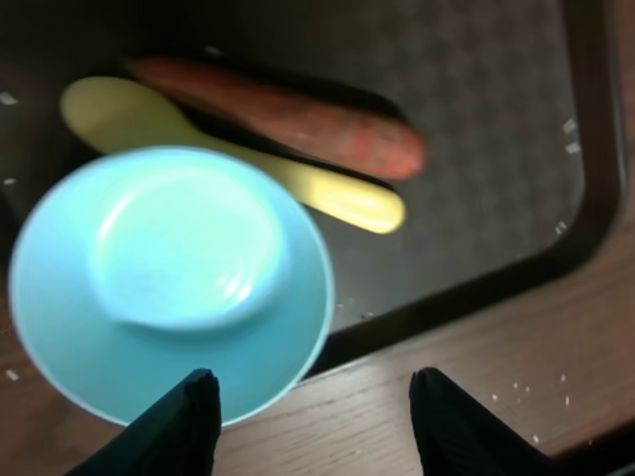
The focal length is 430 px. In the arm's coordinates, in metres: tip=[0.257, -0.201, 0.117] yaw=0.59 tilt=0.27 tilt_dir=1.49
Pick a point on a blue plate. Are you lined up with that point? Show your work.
Blue plate: at (171, 271)
Going straight down, the gripper lands at: (268, 248)
Offset right in the image ≈ -0.047 m
Offset up in the image ≈ -0.012 m
Image right, in the arm's axes = (cos(yaw), sin(yaw)) = (cos(0.59), sin(0.59)) = (0.831, 0.556)
Image up, in the arm's axes = (-sin(yaw), cos(yaw)) = (-0.556, 0.831)
Move = offset right × image right + offset up × image up = -0.047 × (0.831, 0.556) + (-0.012) × (-0.556, 0.831) = (-0.032, -0.036) m
Goal = tip + move = (0.257, -0.201) + (-0.032, -0.036) = (0.225, -0.237) m
Length of the move = √((-0.032)² + (-0.036)²) = 0.048 m
Lined up (within 0.02 m)? 0.048 ≥ 0.02, so no
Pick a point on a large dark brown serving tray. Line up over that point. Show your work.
Large dark brown serving tray: at (488, 68)
Going straight down, the gripper lands at: (268, 248)
Offset right in the image ≈ 0.107 m
Offset up in the image ≈ 0.086 m
Image right, in the arm's axes = (cos(yaw), sin(yaw)) = (cos(0.59), sin(0.59)) = (0.831, 0.556)
Image up, in the arm's axes = (-sin(yaw), cos(yaw)) = (-0.556, 0.831)
Move = offset right × image right + offset up × image up = 0.107 × (0.831, 0.556) + 0.086 × (-0.556, 0.831) = (0.041, 0.131) m
Goal = tip + move = (0.257, -0.201) + (0.041, 0.131) = (0.298, -0.070) m
Length of the move = √(0.041² + 0.131²) = 0.137 m
Lined up before the move (within 0.02 m)? 0.137 ≥ 0.02, so no
